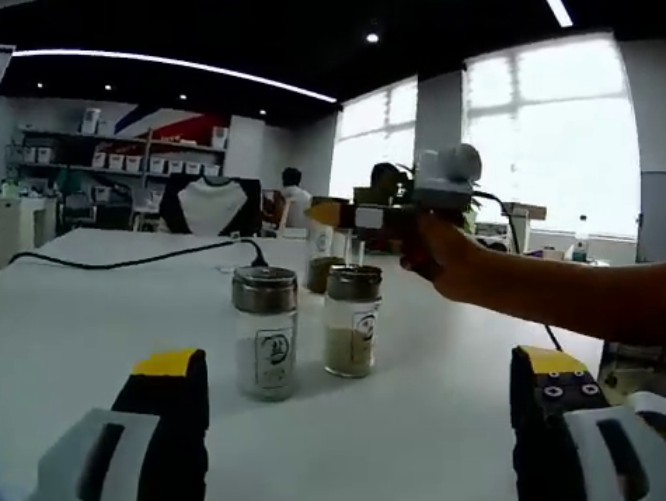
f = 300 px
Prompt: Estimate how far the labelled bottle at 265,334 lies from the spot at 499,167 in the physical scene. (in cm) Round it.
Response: Around 270 cm.

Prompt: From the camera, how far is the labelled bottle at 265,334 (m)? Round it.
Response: Around 0.18 m.

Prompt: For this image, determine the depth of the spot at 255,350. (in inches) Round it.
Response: Around 7 in.

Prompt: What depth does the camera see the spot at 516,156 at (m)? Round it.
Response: Around 2.10 m.

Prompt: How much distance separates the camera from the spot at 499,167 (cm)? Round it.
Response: Around 226 cm.

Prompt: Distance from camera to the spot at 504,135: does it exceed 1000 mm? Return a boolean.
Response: True

